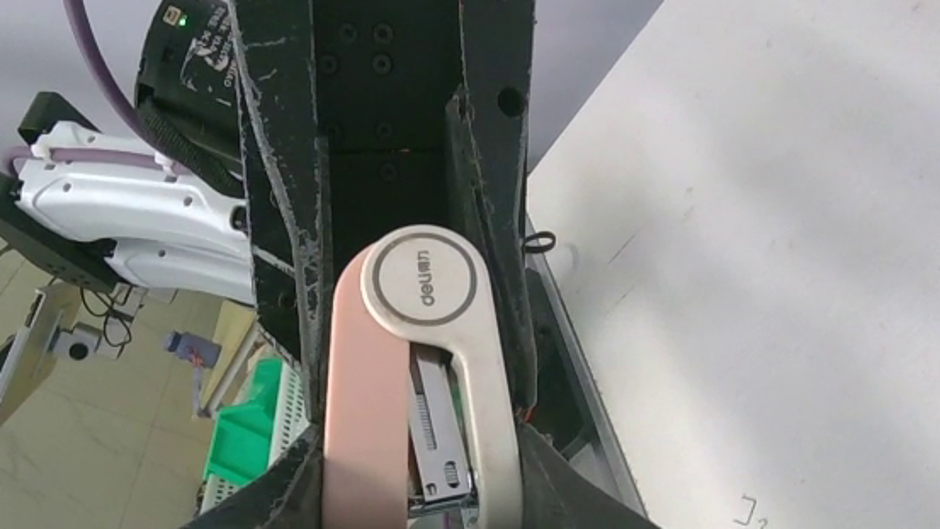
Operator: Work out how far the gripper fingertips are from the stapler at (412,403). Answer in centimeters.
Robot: The Euclidean distance from the gripper fingertips to the stapler at (412,403) is 2.5 cm.
